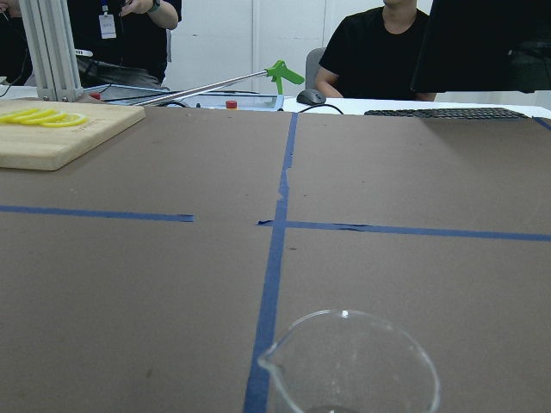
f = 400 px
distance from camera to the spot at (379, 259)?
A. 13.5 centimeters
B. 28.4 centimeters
B.

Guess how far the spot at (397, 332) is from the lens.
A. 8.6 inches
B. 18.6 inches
A.

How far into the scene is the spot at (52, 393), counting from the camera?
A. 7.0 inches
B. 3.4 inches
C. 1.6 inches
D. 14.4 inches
A.

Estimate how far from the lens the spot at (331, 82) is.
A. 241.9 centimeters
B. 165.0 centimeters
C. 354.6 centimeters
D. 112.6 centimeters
B.

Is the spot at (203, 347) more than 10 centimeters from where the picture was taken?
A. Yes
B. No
A.

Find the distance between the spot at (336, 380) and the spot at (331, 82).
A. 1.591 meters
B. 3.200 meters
A.

